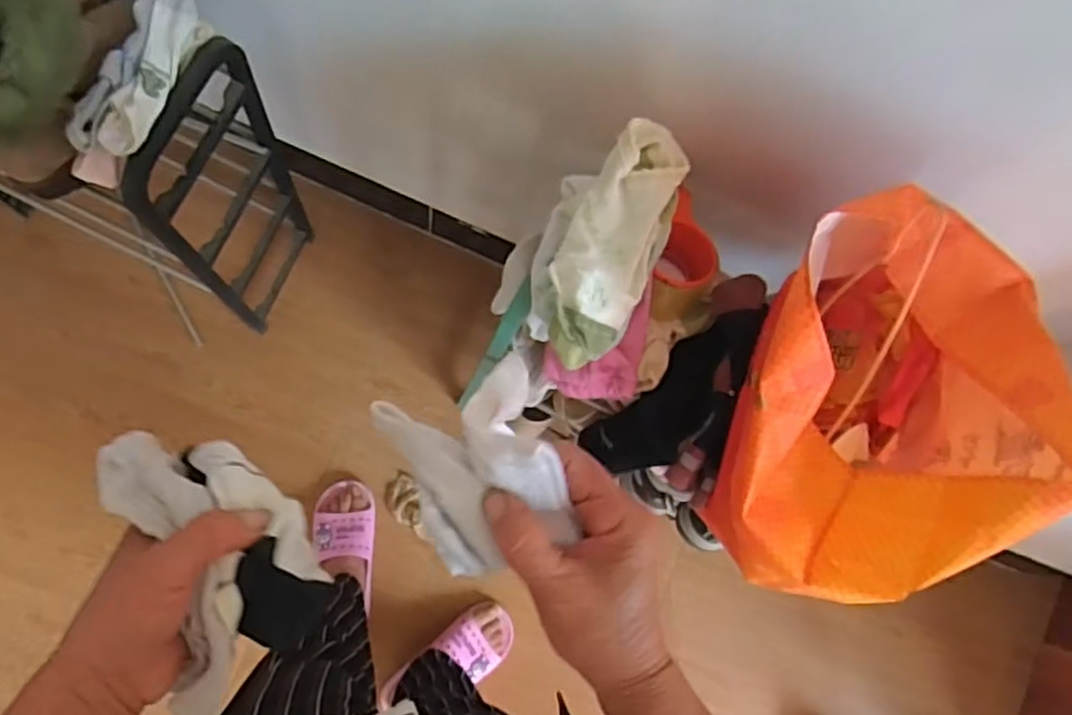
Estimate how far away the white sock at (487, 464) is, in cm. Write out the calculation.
Opposite edges: (505, 356), (572, 543)
True span ≈ 9.4 cm
Apparent span = √((572 − 505)² + (543 − 356)²) = 199 px
Focal length ≈ 720 px
Depth = focal length × true span ÷ apparent span = 720 × 9.4 ÷ 199 = 34.0 cm
